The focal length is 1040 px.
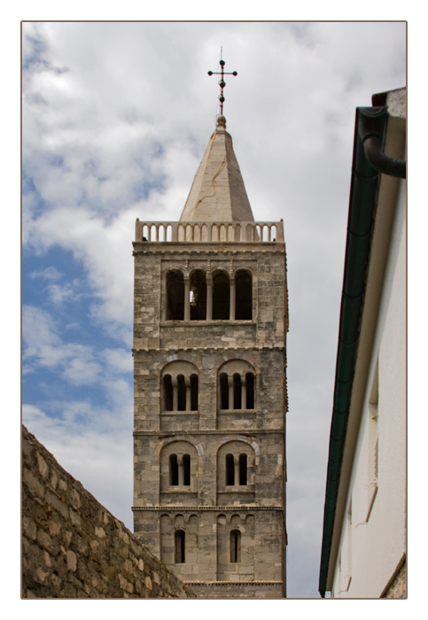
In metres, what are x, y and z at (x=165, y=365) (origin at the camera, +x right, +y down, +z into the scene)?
(-1.61, 1.83, 34.53)

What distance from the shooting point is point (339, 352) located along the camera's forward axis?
10.6 metres

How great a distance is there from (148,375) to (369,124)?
27732 mm

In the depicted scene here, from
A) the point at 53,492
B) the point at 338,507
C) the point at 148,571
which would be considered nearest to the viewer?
the point at 53,492

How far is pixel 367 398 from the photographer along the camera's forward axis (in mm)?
11133

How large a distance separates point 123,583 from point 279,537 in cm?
2405

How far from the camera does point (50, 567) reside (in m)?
7.69

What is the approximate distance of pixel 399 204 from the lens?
25.0 ft

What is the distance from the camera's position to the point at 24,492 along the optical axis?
7.43 metres

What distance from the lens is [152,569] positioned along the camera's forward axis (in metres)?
10.5

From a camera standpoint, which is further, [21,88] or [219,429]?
[219,429]

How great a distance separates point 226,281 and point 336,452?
892 inches

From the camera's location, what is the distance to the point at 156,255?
35.5 meters

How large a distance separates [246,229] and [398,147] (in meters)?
29.2

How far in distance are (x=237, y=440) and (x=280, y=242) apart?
700 centimetres

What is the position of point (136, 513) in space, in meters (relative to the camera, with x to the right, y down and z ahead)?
(-2.49, 6.49, 33.25)

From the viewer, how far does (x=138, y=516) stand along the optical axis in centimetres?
3312

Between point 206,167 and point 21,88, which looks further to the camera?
point 206,167

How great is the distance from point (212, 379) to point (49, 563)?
26731 mm

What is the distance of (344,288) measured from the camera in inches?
365

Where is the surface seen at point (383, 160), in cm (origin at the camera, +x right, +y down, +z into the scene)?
(112, -99, 693)

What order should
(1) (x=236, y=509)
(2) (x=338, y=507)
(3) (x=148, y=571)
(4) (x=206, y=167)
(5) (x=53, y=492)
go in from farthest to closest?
(4) (x=206, y=167), (1) (x=236, y=509), (2) (x=338, y=507), (3) (x=148, y=571), (5) (x=53, y=492)

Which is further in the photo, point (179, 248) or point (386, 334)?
point (179, 248)
